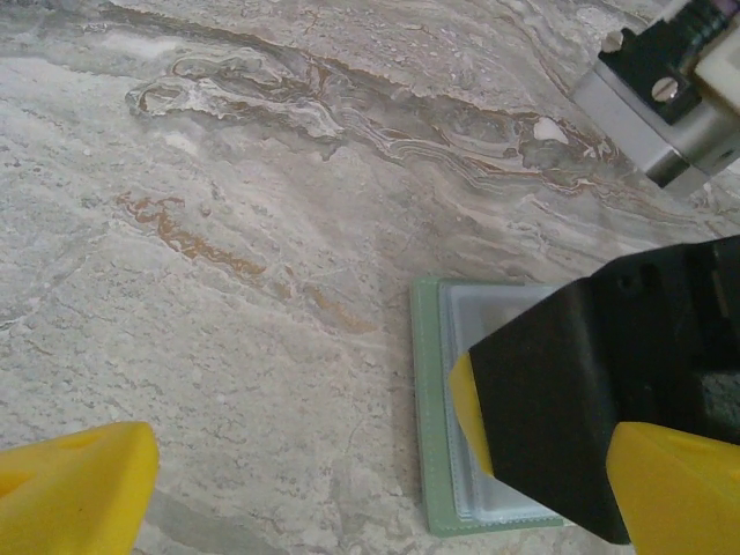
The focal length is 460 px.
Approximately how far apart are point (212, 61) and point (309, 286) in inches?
5.29

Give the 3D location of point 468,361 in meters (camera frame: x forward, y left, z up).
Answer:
(0.131, -0.027, -0.024)

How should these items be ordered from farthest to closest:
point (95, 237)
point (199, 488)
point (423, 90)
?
point (423, 90), point (95, 237), point (199, 488)

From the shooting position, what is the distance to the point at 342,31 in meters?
0.26

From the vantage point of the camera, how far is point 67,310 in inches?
6.95

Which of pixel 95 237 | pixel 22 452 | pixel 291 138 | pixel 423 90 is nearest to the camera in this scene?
pixel 22 452

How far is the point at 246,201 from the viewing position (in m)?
0.21

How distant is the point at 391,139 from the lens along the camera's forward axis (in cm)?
23.9

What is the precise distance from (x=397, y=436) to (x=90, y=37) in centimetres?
24.4

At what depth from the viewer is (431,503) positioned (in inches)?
6.89

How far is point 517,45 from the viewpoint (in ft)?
0.94

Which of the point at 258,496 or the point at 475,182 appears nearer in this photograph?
the point at 258,496

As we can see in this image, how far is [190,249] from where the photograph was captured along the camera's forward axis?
195 millimetres

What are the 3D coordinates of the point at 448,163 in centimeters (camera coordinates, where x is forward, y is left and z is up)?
(24.1, -3.8, 6.1)

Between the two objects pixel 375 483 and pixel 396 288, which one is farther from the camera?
pixel 396 288

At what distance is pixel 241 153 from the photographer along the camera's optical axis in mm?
218

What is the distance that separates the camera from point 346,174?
226 millimetres

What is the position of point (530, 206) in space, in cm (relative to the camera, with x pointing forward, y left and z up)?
(24.1, -8.2, 3.8)

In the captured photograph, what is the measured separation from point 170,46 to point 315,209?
4.71 inches

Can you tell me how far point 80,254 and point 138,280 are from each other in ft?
0.09

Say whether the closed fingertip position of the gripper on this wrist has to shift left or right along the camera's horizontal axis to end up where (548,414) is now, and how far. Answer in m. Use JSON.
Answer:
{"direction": "right", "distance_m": 0.041}

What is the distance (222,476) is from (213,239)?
97mm

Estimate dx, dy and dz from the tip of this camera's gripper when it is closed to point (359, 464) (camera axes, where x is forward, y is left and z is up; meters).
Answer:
(0.083, 0.008, -0.037)

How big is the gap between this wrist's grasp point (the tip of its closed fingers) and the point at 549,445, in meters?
0.04

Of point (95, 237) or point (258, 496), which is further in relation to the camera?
point (95, 237)

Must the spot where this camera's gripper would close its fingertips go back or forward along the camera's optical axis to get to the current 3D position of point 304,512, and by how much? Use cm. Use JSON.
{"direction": "forward", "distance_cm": 7.3}

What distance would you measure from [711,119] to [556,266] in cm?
12.8
